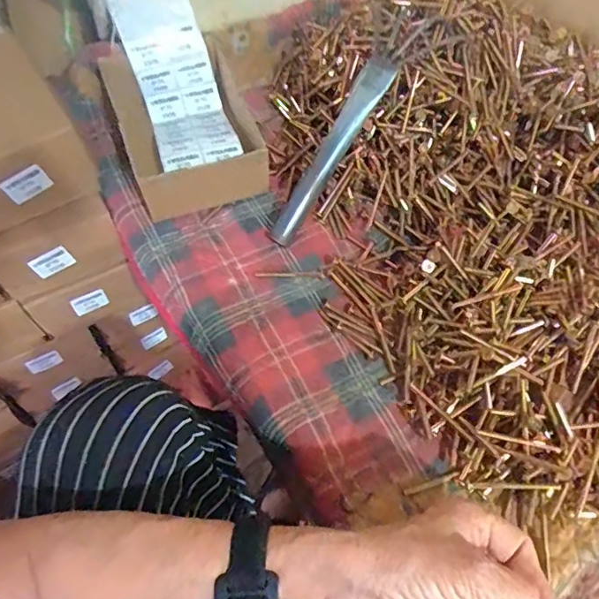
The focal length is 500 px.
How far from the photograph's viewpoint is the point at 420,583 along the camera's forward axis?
0.883 feet

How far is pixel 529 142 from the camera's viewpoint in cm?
58.6

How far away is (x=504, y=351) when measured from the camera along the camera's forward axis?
424 mm

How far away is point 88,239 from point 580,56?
603 millimetres

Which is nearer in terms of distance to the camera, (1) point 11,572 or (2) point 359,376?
(1) point 11,572

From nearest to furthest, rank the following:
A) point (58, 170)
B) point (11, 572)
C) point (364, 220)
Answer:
point (11, 572), point (58, 170), point (364, 220)

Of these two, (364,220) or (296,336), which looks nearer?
(296,336)

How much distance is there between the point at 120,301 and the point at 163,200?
22.0 centimetres

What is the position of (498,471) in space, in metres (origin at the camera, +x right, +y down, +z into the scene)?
(0.161, 0.138, 0.395)

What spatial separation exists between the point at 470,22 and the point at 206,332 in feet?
1.463

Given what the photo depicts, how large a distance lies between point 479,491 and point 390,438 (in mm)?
81

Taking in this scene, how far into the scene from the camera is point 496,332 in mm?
425

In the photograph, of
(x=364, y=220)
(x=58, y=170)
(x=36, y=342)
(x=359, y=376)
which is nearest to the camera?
(x=359, y=376)

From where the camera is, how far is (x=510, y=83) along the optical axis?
1.892 ft

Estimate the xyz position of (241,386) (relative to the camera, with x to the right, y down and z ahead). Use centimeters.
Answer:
(-5.1, 7.8, 45.5)

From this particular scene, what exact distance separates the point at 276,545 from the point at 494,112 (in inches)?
20.40

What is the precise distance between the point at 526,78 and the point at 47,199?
1.815 feet

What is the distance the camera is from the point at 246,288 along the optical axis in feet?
1.667

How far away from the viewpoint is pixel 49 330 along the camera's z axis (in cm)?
64.7

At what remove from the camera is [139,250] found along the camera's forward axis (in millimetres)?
545

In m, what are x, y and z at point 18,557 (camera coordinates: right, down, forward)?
(-0.151, 0.140, 0.281)

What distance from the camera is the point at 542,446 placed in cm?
39.1

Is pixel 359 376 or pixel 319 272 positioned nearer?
pixel 359 376
